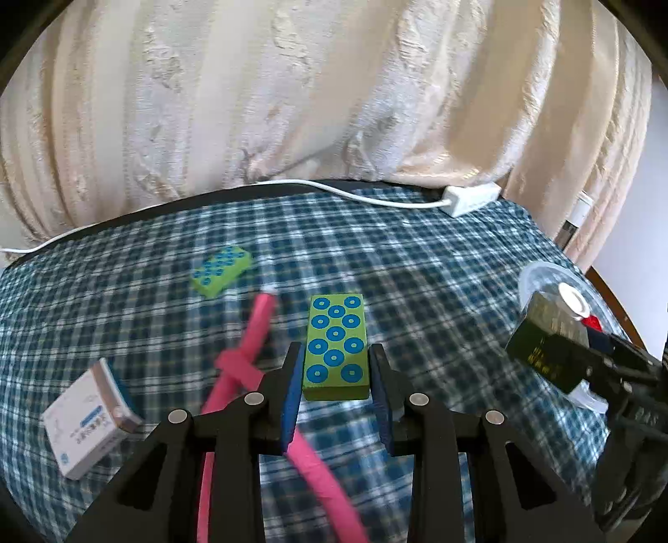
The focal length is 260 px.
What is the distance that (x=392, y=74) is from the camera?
0.728ft

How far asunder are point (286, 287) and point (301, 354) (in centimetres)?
13.5

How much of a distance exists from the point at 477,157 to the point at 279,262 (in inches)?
14.06

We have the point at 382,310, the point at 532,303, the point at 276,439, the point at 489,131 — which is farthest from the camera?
the point at 489,131

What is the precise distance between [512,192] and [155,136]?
0.74m

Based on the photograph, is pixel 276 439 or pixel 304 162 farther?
pixel 304 162

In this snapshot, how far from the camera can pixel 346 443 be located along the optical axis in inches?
5.83

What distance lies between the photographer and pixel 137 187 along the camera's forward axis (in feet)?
0.94

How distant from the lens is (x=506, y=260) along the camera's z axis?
31.4cm

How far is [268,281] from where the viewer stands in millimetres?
243

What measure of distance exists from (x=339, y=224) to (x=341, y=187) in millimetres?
100

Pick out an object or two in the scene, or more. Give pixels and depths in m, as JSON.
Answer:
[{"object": "checked tablecloth", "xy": [418, 267], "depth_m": 0.280}]

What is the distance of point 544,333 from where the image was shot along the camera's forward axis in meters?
0.12

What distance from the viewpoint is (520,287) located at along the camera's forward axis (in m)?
0.23

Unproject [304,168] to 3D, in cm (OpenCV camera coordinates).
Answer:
(-4.7, -17.9, 37.2)

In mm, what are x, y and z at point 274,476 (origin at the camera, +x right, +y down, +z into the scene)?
(-38, 123, 126)

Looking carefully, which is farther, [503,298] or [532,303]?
[503,298]

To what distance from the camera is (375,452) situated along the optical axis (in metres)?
0.14
